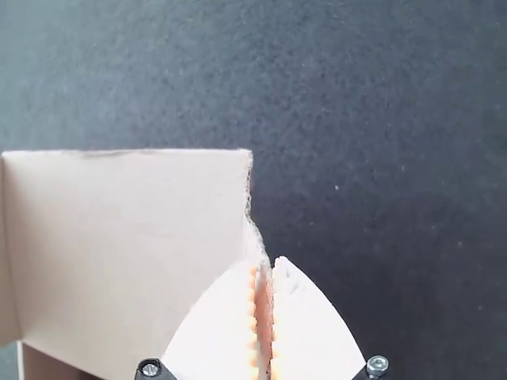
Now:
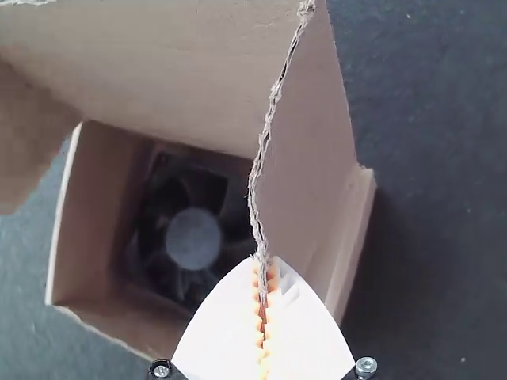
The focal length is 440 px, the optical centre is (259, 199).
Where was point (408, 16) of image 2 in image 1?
[336, 186]
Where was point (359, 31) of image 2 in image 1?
[281, 214]
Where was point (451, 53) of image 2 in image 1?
[387, 227]
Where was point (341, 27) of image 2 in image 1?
[262, 211]
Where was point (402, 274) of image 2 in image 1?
out of view
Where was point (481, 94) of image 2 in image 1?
[420, 271]
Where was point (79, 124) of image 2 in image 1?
[22, 344]
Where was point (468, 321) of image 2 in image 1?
out of view
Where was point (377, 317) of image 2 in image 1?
out of view
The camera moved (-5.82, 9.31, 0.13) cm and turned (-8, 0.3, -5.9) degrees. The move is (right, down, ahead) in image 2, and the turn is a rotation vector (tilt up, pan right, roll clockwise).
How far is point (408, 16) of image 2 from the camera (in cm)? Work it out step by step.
Same point in image 1: (336, 186)
Lens distortion: too large to triangulate
Estimated depth ≈ 27.7 cm
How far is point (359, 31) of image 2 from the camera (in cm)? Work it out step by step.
Same point in image 1: (281, 214)
Lens distortion: too large to triangulate
Estimated depth ≈ 28.7 cm
